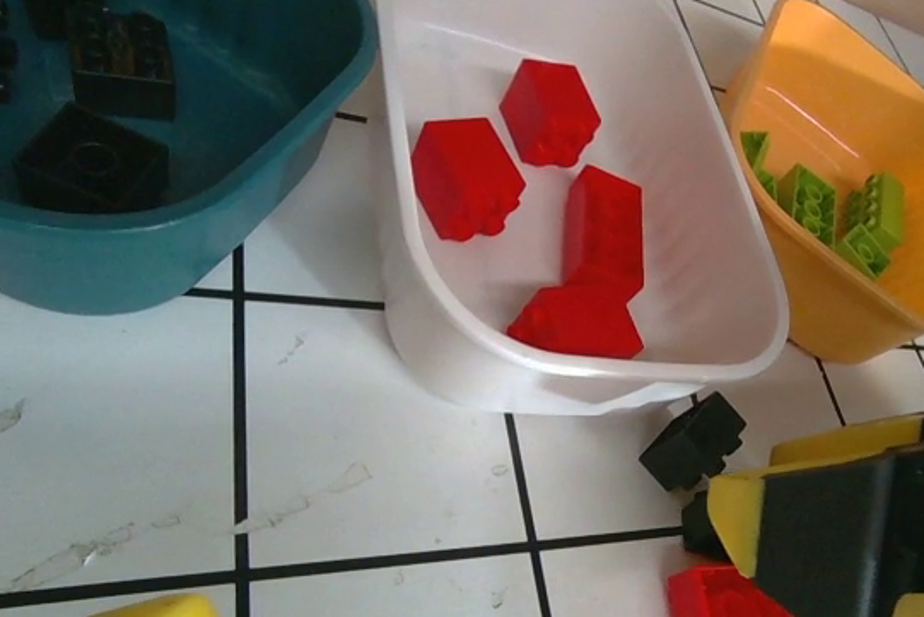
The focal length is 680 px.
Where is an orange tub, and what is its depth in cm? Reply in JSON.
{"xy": [841, 111], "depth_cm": 48.4}
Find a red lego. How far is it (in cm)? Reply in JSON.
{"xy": [468, 182], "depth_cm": 27.3}
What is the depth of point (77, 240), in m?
0.17
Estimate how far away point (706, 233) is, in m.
0.32
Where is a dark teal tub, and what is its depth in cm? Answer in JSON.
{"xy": [270, 43], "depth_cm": 27.3}
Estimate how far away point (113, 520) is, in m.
0.19
